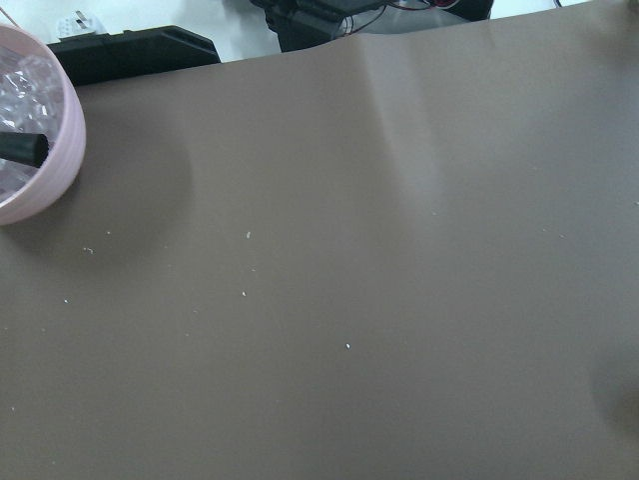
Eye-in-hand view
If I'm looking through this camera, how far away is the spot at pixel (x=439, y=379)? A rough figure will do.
roughly 43 centimeters
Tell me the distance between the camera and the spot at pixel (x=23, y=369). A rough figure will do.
roughly 45 centimeters
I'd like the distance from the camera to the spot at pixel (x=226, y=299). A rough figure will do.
roughly 46 centimeters
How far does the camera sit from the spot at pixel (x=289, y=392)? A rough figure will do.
roughly 44 centimeters
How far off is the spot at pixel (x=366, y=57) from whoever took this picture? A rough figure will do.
roughly 52 centimeters
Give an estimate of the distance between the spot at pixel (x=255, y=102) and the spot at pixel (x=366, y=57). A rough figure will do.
roughly 14 centimeters
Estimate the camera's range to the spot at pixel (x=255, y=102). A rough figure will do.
roughly 51 centimeters
